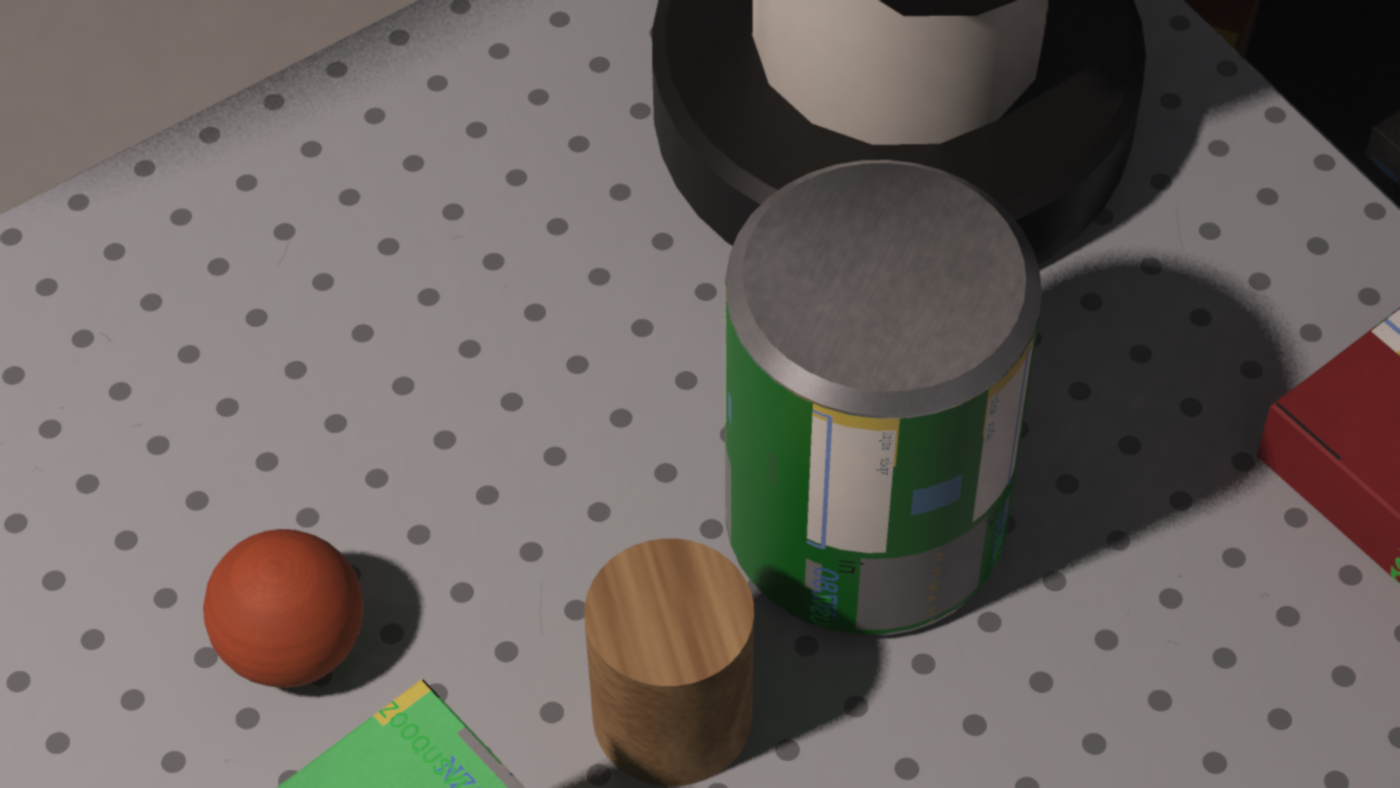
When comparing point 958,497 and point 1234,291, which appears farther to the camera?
point 1234,291

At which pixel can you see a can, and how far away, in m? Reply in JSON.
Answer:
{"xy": [875, 393], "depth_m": 0.668}

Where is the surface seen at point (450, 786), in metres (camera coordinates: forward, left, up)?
(0.644, 0.054, -0.086)

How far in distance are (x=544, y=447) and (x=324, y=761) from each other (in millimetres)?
163

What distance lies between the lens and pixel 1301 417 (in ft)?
2.504

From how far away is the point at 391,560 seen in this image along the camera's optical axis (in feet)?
2.531

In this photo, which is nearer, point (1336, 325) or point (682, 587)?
point (682, 587)

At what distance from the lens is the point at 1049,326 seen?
812 mm

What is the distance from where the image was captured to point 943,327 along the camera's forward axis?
26.66 inches

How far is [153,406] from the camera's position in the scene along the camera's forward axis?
0.799 m

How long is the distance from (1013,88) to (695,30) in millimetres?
91

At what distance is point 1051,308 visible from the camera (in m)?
0.815

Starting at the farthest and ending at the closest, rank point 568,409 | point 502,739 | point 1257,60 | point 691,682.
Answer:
point 1257,60 → point 568,409 → point 502,739 → point 691,682

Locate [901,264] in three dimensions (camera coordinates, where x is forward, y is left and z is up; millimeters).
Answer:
(687, -47, 30)

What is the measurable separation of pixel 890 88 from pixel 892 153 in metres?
0.024

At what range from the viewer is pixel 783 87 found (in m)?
0.809

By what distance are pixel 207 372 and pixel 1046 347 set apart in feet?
0.754

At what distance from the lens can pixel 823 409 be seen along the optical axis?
0.671 metres
